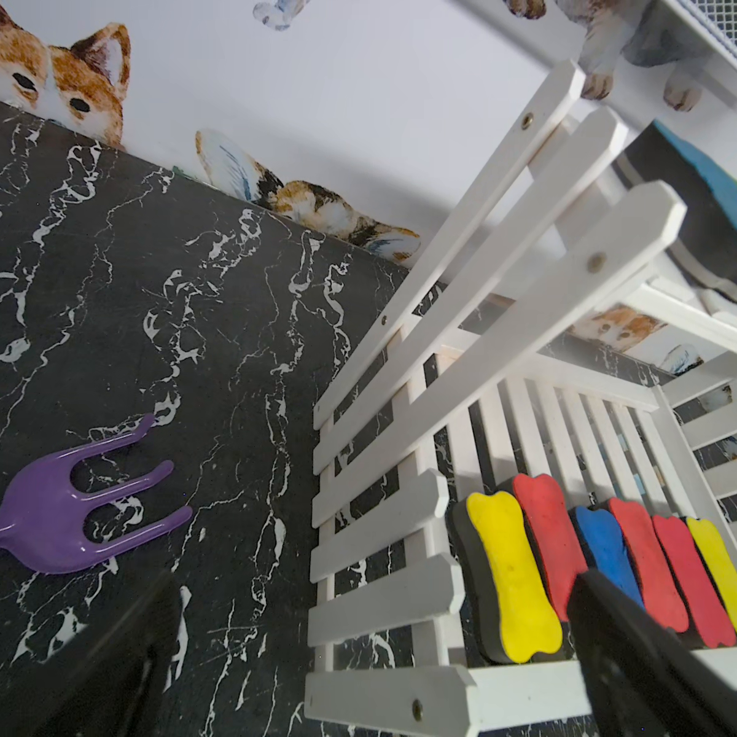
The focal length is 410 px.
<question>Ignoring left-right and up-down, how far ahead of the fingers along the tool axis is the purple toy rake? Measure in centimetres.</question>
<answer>That'd be 11.0 centimeters.</answer>
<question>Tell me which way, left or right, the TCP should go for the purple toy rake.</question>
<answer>Left, judging by the image.</answer>
